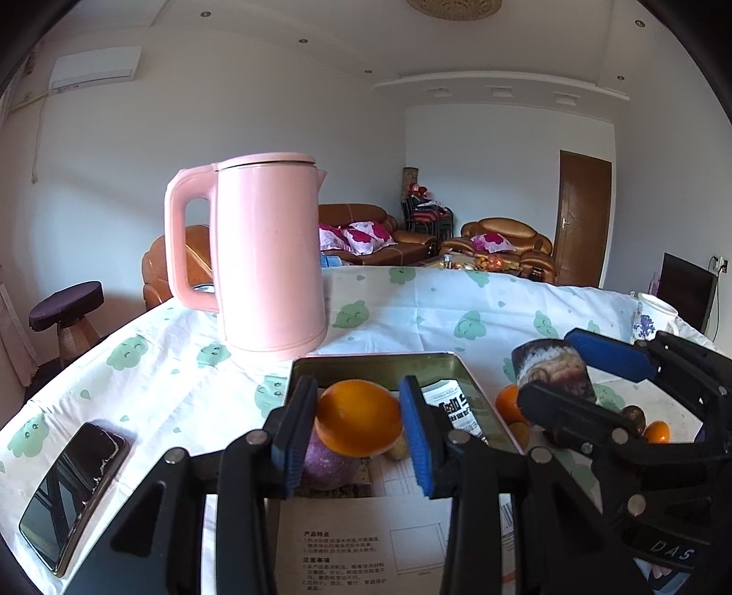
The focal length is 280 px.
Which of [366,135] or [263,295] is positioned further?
[366,135]

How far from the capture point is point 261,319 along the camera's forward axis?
0.969 ft

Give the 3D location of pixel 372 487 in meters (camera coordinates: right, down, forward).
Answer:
(0.010, 0.118, 0.164)

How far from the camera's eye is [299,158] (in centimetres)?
25.5

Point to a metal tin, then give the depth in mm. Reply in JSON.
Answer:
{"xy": [380, 364], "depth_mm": 247}

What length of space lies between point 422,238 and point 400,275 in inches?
129.35

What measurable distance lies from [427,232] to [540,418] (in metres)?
4.14

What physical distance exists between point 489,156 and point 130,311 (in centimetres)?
488.0

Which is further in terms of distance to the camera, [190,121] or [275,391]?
[190,121]

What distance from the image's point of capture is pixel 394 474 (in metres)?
0.17

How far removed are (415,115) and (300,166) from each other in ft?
16.42

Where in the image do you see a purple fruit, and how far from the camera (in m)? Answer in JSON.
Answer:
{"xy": [325, 462], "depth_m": 0.142}

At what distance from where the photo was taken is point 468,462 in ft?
0.21

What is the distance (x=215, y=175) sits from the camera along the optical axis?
0.24 metres

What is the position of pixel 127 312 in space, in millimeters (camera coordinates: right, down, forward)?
(-1834, -3, 1670)

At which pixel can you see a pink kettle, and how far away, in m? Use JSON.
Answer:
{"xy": [270, 256], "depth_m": 0.276}

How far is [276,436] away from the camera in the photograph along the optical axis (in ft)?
0.25

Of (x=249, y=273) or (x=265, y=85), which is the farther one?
(x=265, y=85)

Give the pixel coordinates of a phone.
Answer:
(73, 485)

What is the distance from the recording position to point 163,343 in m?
0.30

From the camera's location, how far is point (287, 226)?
0.27 meters
